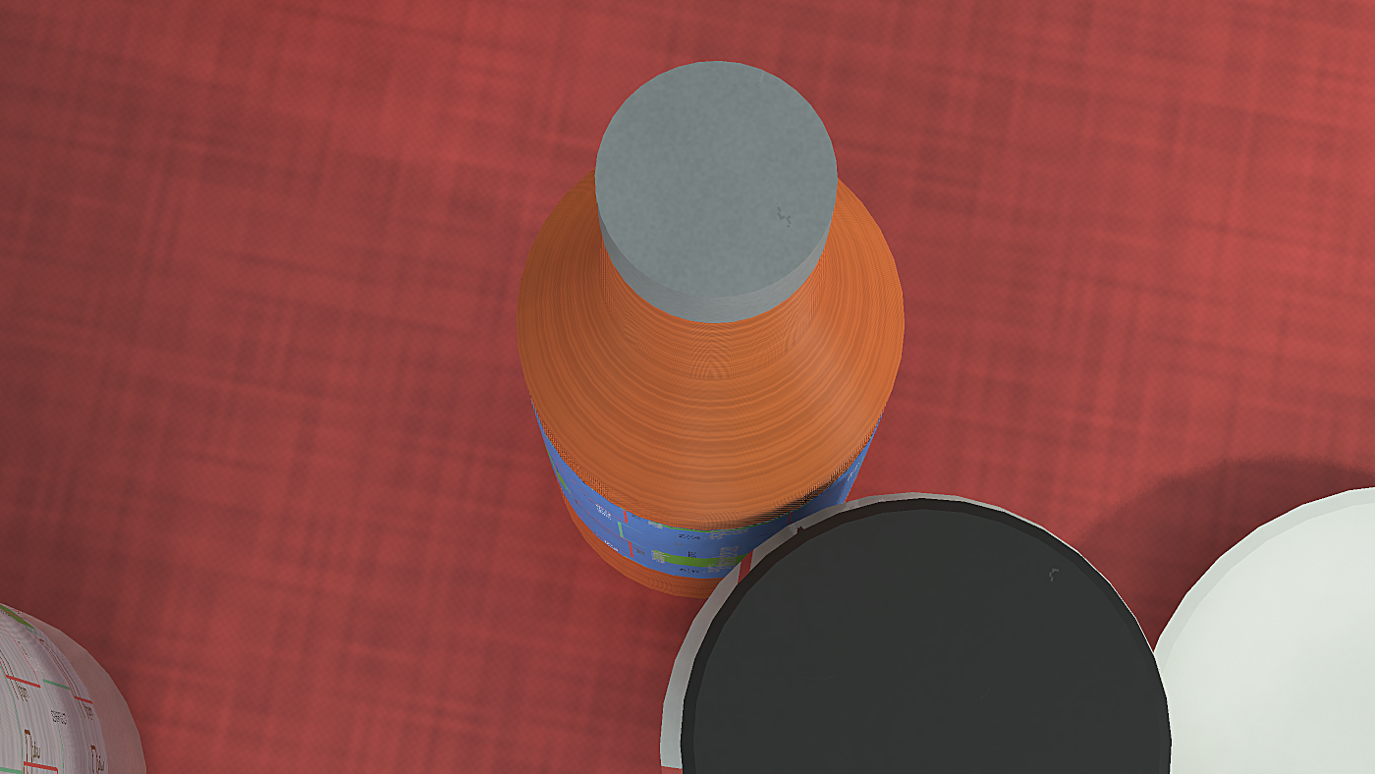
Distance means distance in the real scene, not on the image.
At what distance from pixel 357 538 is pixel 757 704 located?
0.160 m

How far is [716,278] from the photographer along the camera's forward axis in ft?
1.200

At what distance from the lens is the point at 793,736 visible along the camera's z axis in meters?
0.453

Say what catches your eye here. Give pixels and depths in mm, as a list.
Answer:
- bottle (707, 327): 388 mm

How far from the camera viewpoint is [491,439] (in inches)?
23.47

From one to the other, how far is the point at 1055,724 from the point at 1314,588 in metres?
0.146

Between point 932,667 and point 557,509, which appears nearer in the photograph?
point 932,667

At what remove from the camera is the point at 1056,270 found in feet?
1.975

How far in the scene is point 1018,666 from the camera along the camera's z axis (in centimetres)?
45.4

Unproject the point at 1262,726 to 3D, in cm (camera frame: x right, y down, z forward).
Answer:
(11.2, 6.6, 58.3)

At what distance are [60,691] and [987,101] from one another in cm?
22.2

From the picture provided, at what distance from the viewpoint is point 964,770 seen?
452 mm

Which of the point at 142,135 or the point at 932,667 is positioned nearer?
the point at 932,667

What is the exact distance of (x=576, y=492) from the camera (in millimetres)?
510

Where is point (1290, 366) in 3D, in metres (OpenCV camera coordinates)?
(0.121, -0.004, 0.599)

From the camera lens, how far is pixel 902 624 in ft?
1.494

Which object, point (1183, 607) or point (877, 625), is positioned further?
point (1183, 607)
